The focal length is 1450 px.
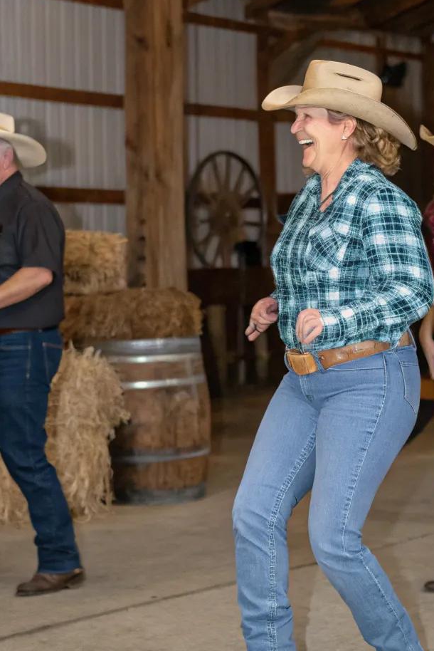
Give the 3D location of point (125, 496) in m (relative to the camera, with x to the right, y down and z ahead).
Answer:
(-0.43, 0.80, 6.80)

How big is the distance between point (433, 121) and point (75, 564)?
516 inches

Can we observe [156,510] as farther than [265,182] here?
No

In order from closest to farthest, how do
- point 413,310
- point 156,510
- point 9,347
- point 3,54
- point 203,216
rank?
point 413,310, point 9,347, point 156,510, point 3,54, point 203,216

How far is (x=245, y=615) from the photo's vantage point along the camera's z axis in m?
3.32

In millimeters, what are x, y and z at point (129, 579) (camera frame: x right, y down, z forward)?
(-310, 894, 5133)

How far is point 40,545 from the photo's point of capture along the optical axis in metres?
4.86

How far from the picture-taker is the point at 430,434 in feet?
30.6

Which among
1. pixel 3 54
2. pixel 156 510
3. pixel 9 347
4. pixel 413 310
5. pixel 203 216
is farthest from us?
pixel 203 216

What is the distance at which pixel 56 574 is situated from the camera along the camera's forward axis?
4863 mm

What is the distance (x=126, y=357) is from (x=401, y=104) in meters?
11.2

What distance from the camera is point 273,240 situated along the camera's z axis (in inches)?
585

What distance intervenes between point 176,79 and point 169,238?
0.86 meters

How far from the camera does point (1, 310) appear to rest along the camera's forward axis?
4682mm

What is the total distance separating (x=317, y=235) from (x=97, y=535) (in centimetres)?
306

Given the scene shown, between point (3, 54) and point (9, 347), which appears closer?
point (9, 347)

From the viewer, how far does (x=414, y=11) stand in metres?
16.6

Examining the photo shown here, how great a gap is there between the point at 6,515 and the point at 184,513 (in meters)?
0.82

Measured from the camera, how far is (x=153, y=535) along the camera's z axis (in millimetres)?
6020

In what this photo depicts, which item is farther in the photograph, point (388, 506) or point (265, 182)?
point (265, 182)

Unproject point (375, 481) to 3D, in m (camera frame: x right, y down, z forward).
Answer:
(0.35, 0.35, 3.22)

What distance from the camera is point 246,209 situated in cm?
1480

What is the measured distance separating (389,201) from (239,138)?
1170cm
